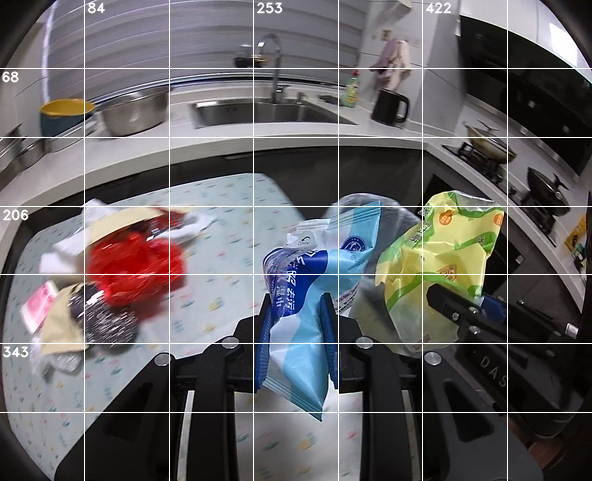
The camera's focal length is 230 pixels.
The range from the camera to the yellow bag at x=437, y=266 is 15.3 cm.
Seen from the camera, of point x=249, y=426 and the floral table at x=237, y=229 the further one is the floral table at x=237, y=229.
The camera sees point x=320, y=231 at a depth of 14.3 cm.
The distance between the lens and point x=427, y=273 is 15.3 cm.
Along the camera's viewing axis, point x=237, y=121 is 89.4 cm out.
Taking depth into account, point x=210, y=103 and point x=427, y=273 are 101.2 cm apart.
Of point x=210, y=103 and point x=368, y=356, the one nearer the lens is point x=368, y=356.
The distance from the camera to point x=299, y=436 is 16.7 cm.
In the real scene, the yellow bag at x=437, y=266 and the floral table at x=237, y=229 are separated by 29.7 cm, point to point.
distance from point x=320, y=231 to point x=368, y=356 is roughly 8.8 cm
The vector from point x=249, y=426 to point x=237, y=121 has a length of 104.4 cm.
